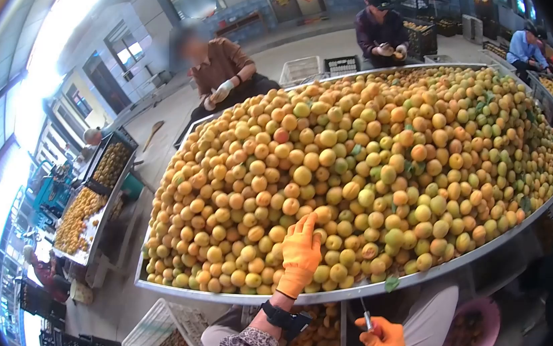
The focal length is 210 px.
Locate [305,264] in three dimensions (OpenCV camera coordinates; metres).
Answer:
(0.056, 0.175, 0.361)

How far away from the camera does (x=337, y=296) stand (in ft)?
1.301

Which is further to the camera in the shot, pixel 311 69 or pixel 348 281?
pixel 311 69

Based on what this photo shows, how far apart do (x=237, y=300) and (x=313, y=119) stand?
56.9cm

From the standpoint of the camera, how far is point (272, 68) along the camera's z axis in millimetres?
2230

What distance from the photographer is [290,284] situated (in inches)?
13.86

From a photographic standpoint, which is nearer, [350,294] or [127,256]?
[350,294]

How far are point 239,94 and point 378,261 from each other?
3.865 feet

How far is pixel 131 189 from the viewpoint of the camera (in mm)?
1646

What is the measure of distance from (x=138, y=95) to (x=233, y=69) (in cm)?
391.8

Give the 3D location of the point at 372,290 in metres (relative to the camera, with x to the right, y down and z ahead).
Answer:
(0.221, 0.268, 0.376)

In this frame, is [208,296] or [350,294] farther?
[208,296]

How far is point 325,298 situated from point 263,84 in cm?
120.2

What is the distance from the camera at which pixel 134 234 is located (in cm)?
140.5

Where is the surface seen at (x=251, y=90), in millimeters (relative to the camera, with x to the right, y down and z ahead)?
(-159, -515, 1209)

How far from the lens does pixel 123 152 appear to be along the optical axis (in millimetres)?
1261

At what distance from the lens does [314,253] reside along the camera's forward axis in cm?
37.9

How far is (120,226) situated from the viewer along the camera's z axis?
5.540 ft

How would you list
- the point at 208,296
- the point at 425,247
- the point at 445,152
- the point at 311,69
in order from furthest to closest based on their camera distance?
the point at 311,69, the point at 208,296, the point at 445,152, the point at 425,247

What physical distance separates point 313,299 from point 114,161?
1612 mm

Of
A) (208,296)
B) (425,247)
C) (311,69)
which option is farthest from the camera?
(311,69)

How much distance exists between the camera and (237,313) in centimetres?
61.7

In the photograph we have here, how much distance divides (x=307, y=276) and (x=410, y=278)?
0.253m
